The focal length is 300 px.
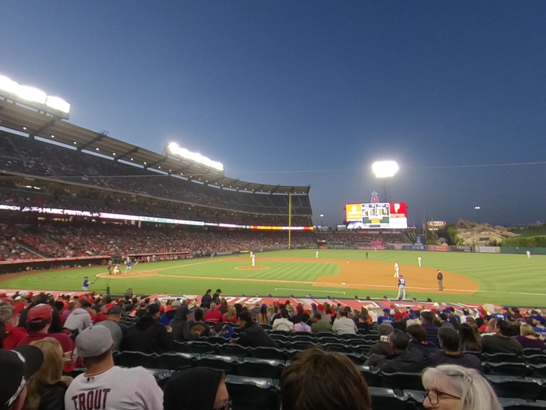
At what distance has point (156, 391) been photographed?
2168 millimetres

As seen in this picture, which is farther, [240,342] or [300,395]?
[240,342]

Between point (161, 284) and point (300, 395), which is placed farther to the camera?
point (161, 284)

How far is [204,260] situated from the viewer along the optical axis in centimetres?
4399

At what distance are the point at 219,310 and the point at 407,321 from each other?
6.00 metres

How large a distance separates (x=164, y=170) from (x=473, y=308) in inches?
2214

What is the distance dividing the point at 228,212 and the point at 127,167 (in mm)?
27588

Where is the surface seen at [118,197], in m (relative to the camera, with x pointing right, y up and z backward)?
(-26.41, 1.21, -49.82)

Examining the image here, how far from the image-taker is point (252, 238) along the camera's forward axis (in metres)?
74.9

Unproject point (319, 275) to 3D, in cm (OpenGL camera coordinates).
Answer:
(429, -662, -2807)

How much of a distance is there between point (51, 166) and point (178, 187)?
79.9 ft

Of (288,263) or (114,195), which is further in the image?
(114,195)

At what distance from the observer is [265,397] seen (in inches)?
131

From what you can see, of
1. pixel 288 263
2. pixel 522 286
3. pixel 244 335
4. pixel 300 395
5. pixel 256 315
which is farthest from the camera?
pixel 288 263

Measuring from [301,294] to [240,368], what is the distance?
15755 millimetres

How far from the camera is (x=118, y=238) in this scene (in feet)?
148

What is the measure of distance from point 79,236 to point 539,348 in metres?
46.9

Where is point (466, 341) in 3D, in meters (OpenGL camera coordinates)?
(3.72, -2.64, -5.91)

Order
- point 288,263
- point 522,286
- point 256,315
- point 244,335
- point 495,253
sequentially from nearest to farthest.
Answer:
point 244,335 → point 256,315 → point 522,286 → point 288,263 → point 495,253

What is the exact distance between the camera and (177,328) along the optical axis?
6.84 metres

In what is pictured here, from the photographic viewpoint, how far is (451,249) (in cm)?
6687

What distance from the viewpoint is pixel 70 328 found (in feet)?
17.5

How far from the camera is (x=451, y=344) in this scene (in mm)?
4206
